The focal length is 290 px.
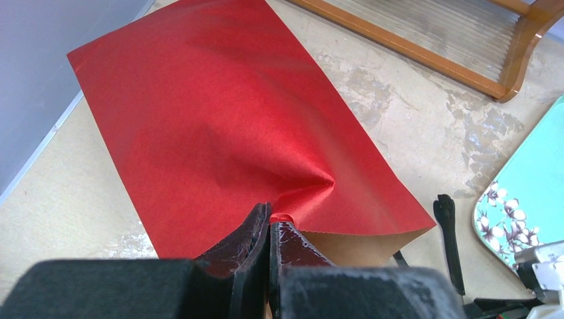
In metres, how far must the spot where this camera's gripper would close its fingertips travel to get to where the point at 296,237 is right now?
0.053

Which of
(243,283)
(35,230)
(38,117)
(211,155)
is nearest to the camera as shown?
(243,283)

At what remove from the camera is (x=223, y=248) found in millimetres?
86

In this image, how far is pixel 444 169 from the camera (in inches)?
16.17

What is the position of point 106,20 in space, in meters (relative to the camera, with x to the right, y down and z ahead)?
(-0.271, -0.214, 0.428)

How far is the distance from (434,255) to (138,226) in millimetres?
389

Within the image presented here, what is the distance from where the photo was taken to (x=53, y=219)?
1.157 feet

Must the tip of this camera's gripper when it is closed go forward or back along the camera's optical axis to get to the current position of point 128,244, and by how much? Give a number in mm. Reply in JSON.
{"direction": "forward", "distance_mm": 205}

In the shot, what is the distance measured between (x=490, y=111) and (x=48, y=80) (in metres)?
0.646

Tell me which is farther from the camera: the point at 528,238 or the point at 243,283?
the point at 528,238

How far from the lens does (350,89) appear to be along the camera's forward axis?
1.411ft

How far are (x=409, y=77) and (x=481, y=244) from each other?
0.262m

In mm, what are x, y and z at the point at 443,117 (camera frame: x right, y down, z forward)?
(238, -68, 431)

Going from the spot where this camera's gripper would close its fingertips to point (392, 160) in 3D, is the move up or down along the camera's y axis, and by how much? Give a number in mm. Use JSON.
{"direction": "up", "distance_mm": 27}

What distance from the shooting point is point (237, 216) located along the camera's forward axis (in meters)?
0.218

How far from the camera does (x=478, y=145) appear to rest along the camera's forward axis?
16.71 inches

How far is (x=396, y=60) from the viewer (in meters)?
0.449

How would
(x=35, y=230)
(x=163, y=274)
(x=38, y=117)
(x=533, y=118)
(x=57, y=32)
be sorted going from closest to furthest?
(x=163, y=274)
(x=35, y=230)
(x=57, y=32)
(x=38, y=117)
(x=533, y=118)

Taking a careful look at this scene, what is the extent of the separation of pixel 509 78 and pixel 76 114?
63.0 centimetres

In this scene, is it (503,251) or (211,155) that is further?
(503,251)

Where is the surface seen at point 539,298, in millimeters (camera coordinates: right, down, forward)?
(203, 109, 227)

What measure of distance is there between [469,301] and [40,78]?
636 mm

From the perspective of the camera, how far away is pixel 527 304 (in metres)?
0.251

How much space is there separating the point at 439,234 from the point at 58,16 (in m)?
0.578

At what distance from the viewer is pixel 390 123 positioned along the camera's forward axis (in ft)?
1.384

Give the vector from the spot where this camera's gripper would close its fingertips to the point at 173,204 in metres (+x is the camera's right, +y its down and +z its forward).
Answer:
(-0.084, 0.010, 0.083)
